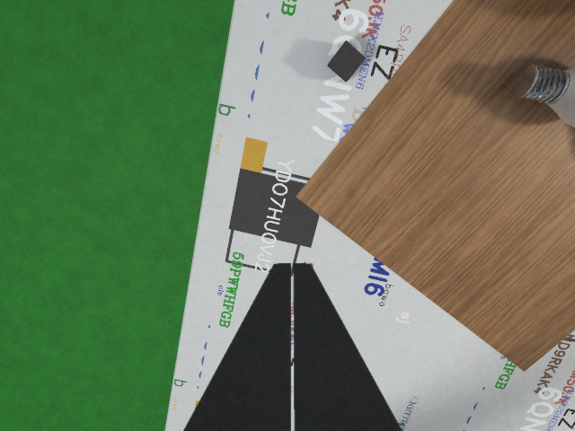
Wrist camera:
(1) How deep is the cube at (346, 61) relative to the fingertips, in the gripper's pointing direction?
Solution: about 0.214m
(2) Where is the cube at (346, 61) left-right relative to the gripper fingers, and how far?
Solution: right: 0.044m
(3) Does the end effector have to travel left to line up with the spot at (231, 115)?
Solution: yes
(4) What's the distance from the claw tips to the spot at (481, 296)?
Solution: about 0.312m
(5) How far am I from the spot at (439, 7), measured at the fingertips?
Solution: about 0.280m
(6) Looking at this photo, what's the depth of the spot at (231, 115)?
Solution: about 0.329m
